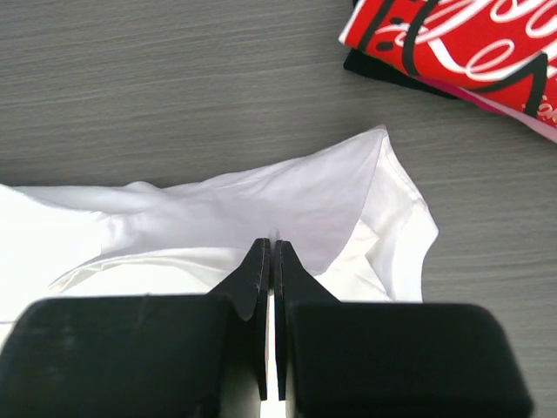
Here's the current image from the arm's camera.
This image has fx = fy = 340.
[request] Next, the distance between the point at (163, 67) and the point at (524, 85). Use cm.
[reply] 31.6 cm or so.
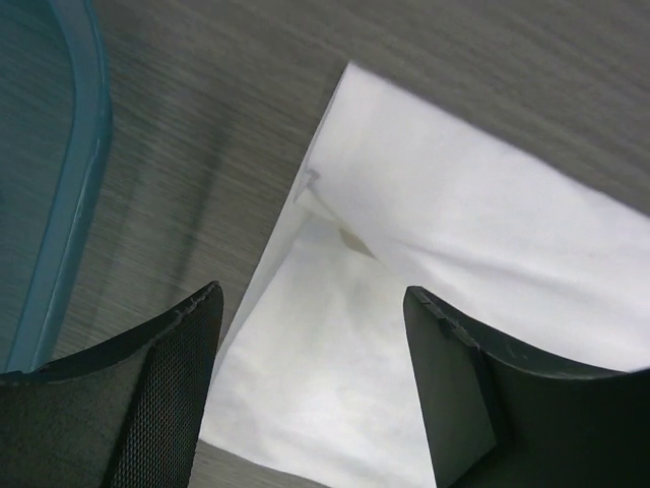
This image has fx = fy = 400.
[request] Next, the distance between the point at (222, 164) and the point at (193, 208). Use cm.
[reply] 2.9 cm or so.
